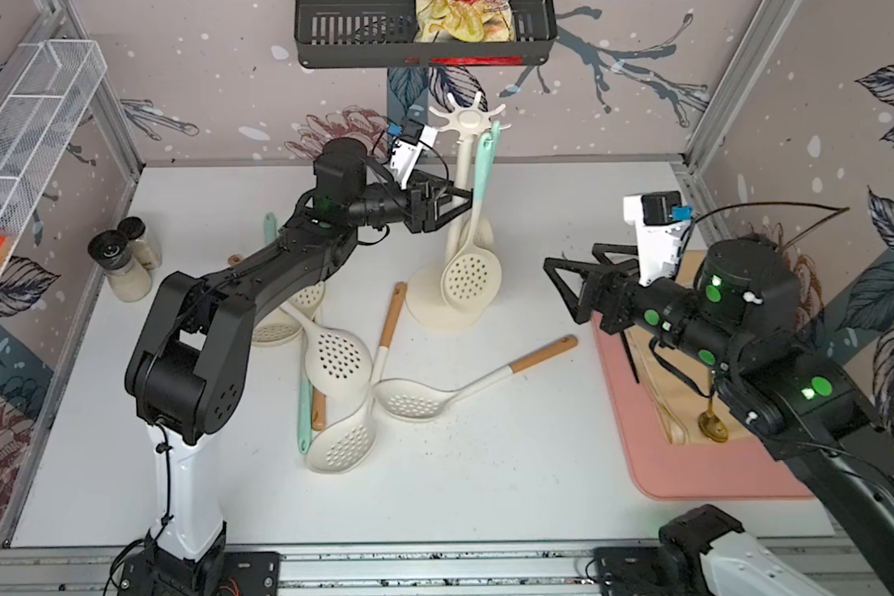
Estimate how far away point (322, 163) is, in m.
0.715
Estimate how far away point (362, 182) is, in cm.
74.9
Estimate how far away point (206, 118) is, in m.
1.200
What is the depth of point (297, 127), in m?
1.225
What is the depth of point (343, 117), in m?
1.214
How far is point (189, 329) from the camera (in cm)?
56.9
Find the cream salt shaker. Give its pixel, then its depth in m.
(132, 226), 1.002 m
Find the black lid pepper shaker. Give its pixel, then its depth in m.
(109, 249), 0.954 m
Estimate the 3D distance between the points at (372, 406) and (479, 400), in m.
0.167
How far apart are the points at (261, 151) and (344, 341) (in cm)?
50.6
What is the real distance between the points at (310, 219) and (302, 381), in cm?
30.5
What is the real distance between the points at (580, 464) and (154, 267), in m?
0.773
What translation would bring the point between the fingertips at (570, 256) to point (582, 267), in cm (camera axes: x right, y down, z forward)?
-1.4, 0.5, -8.2
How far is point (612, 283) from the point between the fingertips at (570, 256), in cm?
10.3
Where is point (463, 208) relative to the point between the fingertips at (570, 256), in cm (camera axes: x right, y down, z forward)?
-10.9, -5.6, 11.6
